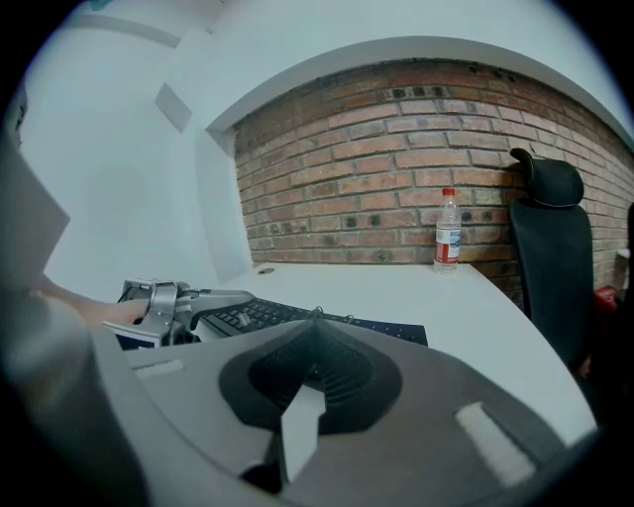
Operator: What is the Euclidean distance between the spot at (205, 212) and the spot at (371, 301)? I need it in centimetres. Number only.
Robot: 72.2
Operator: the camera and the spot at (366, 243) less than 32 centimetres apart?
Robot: no
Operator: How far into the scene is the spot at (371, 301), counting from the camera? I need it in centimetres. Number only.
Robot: 31.6
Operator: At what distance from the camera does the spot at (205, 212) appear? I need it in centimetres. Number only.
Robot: 56.2
